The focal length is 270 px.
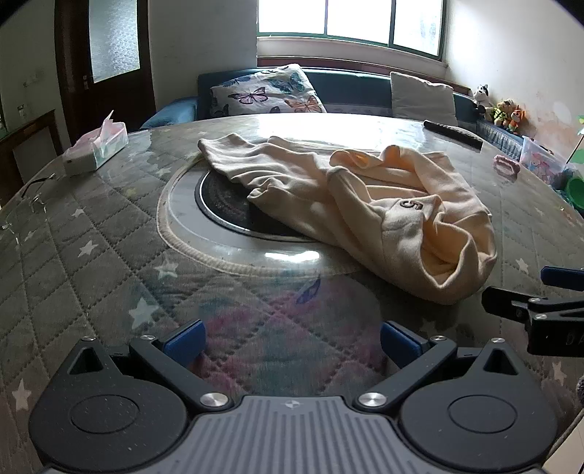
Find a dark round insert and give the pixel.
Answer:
[223,204]

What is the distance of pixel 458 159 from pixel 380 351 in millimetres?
443

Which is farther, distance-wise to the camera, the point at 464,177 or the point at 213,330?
the point at 464,177

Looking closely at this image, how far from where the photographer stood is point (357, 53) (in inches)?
80.05

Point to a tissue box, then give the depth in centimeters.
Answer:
(97, 148), 33.8 centimeters

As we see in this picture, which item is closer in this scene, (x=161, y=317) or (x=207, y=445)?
(x=207, y=445)

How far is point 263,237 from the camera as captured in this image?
0.755 ft

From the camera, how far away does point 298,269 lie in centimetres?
19.9

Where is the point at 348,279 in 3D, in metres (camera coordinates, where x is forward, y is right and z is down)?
(0.193, 0.039, 0.017)

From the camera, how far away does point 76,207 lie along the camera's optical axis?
0.879 feet

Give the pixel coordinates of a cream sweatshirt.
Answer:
(365,204)

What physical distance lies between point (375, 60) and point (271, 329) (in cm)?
289.6

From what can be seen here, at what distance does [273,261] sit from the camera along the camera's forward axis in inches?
8.11

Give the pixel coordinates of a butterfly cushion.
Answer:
[266,93]

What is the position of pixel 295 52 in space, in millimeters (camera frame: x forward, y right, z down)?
(1977, 8, -1871)

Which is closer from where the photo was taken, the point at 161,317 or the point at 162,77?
the point at 161,317

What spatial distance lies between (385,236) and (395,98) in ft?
6.554

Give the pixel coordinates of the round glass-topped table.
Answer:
[91,237]

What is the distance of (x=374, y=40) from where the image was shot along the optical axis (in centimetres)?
204.5

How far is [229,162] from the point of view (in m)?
0.340

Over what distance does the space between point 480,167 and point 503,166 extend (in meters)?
0.116

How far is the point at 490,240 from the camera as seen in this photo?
6.67 inches
